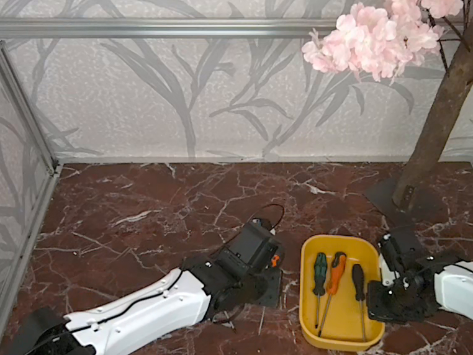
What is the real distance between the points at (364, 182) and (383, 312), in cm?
45.4
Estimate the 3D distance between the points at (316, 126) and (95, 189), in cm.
59.4
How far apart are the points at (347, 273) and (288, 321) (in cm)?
17.6
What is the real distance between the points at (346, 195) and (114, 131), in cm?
62.3
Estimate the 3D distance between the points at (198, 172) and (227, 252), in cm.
56.8
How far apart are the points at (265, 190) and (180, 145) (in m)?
0.269
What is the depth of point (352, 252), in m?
1.022
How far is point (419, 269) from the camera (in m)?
0.663
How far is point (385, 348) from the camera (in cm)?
90.6
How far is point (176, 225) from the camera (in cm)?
109.5
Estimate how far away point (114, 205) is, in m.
1.141
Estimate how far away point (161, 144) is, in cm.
123.8
